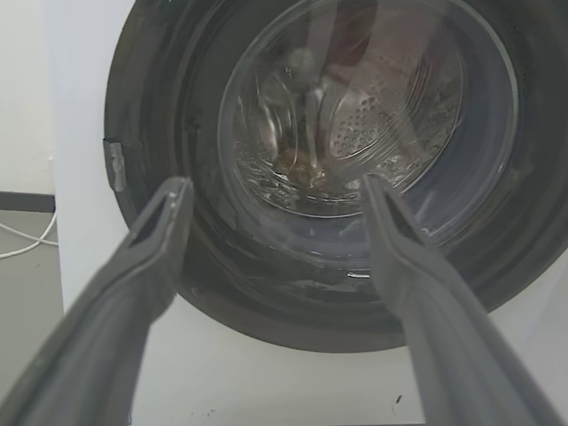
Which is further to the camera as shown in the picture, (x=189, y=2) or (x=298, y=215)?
(x=298, y=215)

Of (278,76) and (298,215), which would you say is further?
(298,215)

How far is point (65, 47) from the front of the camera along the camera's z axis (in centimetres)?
35.1

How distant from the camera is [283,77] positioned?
41.7 centimetres

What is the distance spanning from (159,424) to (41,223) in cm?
66.4

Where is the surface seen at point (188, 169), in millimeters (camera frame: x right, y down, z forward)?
(-92, -43, 410)

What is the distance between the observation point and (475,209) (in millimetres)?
463

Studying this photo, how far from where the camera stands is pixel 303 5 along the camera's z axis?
1.155 ft

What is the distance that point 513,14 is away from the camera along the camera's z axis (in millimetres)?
352

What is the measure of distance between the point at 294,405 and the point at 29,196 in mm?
864

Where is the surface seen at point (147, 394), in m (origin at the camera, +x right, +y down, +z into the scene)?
(-0.179, 0.237, 0.585)

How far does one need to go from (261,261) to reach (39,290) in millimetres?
619

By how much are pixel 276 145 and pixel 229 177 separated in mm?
65

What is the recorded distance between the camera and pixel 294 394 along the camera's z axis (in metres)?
0.616

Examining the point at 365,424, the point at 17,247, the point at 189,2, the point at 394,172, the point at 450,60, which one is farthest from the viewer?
the point at 17,247

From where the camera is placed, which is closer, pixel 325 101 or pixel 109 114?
pixel 109 114

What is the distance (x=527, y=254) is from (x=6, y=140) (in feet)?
3.601

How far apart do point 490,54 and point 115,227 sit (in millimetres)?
409

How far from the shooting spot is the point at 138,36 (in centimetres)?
32.6

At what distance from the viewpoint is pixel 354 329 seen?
502 millimetres

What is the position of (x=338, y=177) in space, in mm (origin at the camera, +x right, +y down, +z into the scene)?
(64, -43, 499)

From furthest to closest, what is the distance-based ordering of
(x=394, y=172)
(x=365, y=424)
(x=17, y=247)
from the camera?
(x=17, y=247)
(x=365, y=424)
(x=394, y=172)

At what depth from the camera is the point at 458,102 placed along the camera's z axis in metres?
0.436
